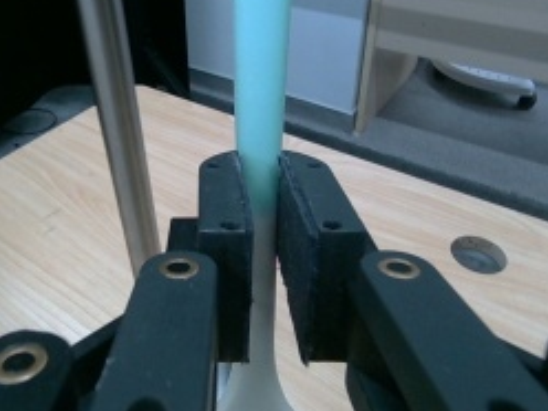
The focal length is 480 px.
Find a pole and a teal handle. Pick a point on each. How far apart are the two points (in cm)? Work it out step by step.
Pole: at (107, 74), depth ≈ 20.6 cm
Teal handle: at (261, 40), depth ≈ 8.6 cm
Offset across the image ≈ 5.7 cm
Depth offset = 20.6 - 8.6 = 12.0 cm
Total distance = √(offset across the image² + depth offset²) = √(5.7² + 12.0²) = 13.3 cm
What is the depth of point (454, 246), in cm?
47.2
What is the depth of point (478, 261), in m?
0.456
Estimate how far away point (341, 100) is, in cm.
169.6
